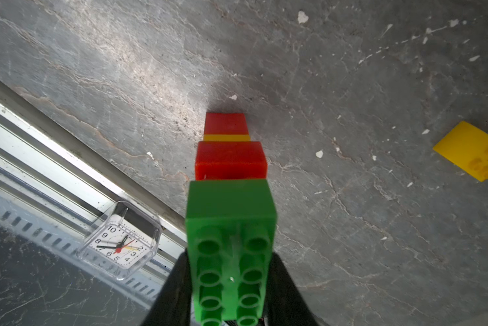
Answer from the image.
TCP line-up move for the green brick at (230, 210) ... left by 0.1 centimetres, up by 3.4 centimetres
the clock distance from fingertips ... 17.2 centimetres
the green brick depth value ... 7.5 centimetres
